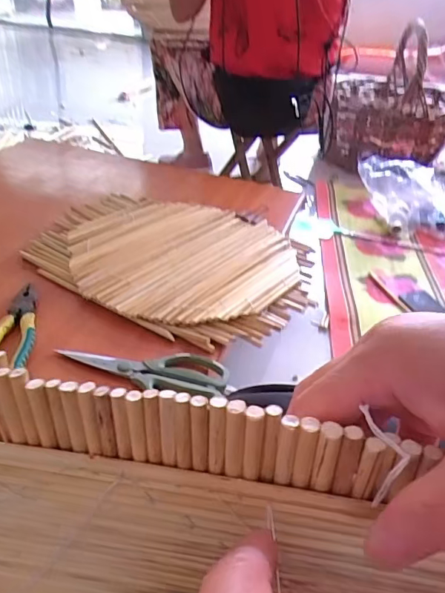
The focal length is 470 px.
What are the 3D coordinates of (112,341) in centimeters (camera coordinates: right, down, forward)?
(-13.7, 5.6, 58.4)

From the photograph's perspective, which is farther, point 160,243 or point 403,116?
point 403,116

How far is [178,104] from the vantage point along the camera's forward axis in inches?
55.18

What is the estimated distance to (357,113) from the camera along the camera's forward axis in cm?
152.2

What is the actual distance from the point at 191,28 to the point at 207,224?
0.763m

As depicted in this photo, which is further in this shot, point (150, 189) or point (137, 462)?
point (150, 189)

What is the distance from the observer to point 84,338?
1.902 feet

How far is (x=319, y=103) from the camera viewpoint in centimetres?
119.0

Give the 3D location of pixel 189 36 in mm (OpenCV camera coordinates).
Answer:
(-88, -691, 1292)

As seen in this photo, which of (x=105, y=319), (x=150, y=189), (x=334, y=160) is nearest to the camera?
(x=105, y=319)

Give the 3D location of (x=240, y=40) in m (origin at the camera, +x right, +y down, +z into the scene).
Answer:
(0.041, -0.591, 1.123)

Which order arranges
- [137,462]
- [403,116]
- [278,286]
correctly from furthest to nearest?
[403,116], [278,286], [137,462]

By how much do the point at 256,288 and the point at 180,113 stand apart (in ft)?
2.999

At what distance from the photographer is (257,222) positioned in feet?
2.714

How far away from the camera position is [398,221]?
134.6cm

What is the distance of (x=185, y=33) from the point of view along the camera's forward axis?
1282 millimetres

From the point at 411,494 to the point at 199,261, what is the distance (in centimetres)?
58.3

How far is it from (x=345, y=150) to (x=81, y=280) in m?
1.276

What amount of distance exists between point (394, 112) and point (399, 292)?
2.272ft

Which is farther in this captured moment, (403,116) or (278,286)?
(403,116)

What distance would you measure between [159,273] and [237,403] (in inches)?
20.46

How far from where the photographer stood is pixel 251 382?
1022 mm

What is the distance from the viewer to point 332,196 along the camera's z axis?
149.7cm
